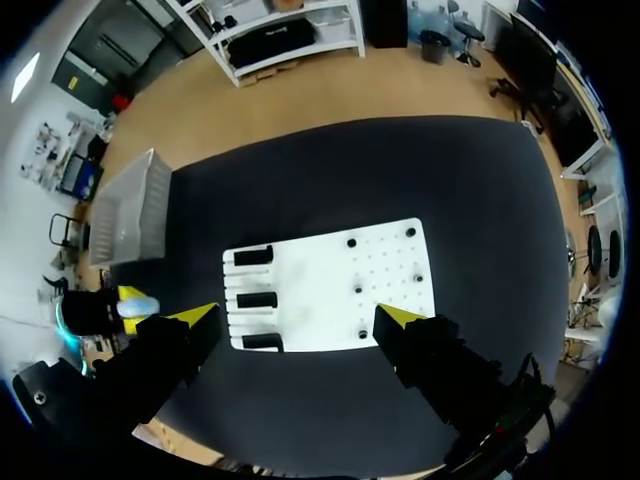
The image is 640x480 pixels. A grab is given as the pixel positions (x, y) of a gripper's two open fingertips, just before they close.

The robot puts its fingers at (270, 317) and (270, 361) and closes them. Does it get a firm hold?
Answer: Yes

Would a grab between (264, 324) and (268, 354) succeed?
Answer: Yes

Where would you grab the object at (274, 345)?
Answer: [[265, 326], [269, 353]]

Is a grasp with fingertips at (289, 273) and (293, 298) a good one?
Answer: No

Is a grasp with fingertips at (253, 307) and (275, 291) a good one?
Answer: No

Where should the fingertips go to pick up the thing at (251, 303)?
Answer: [[262, 285], [265, 313]]

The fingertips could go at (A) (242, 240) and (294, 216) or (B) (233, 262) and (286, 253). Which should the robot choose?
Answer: B

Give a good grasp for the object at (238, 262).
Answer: [[257, 244], [259, 272]]

